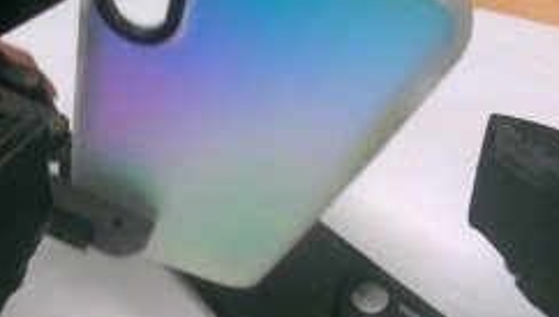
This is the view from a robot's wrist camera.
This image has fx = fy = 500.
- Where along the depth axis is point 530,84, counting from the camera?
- 35.9 centimetres.
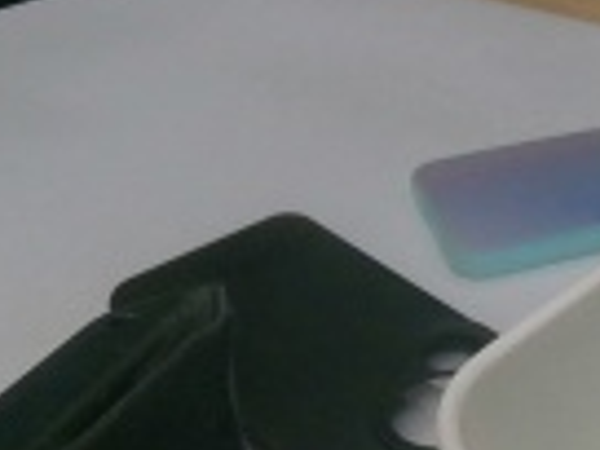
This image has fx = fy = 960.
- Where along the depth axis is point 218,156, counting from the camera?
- 44.4 centimetres.
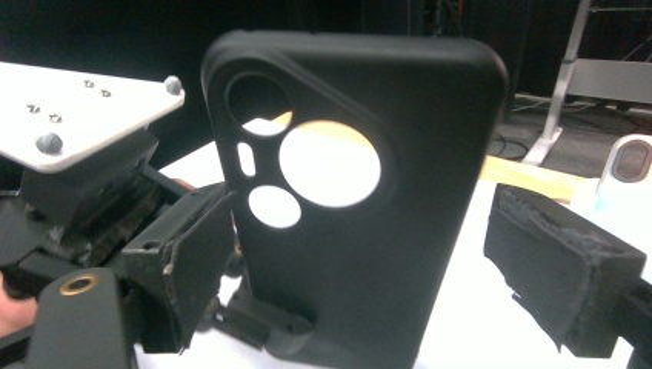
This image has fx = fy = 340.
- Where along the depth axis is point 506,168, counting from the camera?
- 48.3 centimetres.
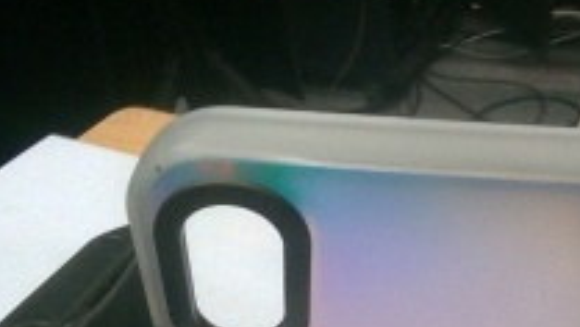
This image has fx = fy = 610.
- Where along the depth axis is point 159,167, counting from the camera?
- 6.2 centimetres.
